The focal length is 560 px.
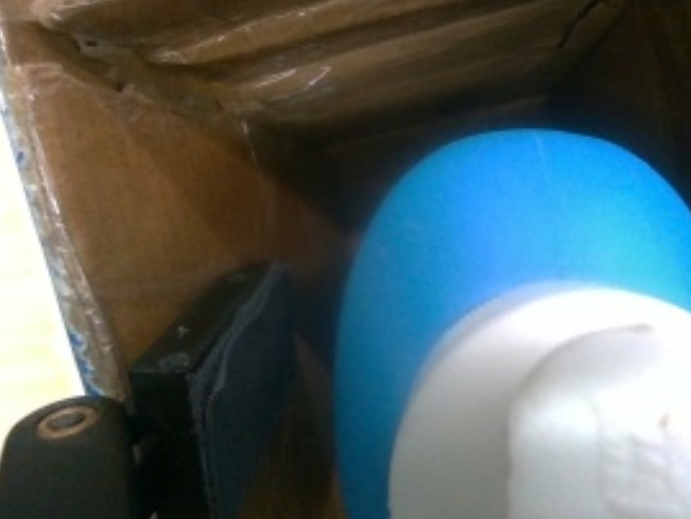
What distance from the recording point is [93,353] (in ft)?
0.232

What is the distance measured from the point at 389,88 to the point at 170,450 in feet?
0.376

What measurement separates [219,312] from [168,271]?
0.015 meters

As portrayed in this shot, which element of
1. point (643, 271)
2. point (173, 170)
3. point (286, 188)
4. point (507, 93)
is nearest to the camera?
point (643, 271)

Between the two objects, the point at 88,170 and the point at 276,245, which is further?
the point at 276,245

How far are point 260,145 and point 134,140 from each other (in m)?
0.056

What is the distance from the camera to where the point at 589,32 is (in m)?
0.130

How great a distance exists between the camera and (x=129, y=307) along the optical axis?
0.266 ft

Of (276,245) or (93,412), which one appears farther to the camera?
(276,245)

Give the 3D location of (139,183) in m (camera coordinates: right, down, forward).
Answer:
(-0.032, -0.012, 0.093)

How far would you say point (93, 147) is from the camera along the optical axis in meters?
0.084

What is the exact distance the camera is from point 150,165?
97 millimetres

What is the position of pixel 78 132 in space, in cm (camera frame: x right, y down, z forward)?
(-3.6, -1.8, 8.2)

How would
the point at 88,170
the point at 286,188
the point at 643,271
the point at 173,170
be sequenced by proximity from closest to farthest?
the point at 643,271 < the point at 88,170 < the point at 173,170 < the point at 286,188

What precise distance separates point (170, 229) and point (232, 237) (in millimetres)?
20

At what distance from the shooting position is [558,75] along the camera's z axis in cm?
17.0

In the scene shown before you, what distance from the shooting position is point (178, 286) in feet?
0.297

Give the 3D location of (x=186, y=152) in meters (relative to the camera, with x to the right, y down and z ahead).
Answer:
(-0.029, -0.020, 0.109)

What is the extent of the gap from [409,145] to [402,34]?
10.4cm

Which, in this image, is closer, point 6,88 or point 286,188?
point 6,88

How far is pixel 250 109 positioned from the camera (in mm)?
140

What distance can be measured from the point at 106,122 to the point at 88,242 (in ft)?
0.069

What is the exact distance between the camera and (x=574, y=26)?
127 millimetres
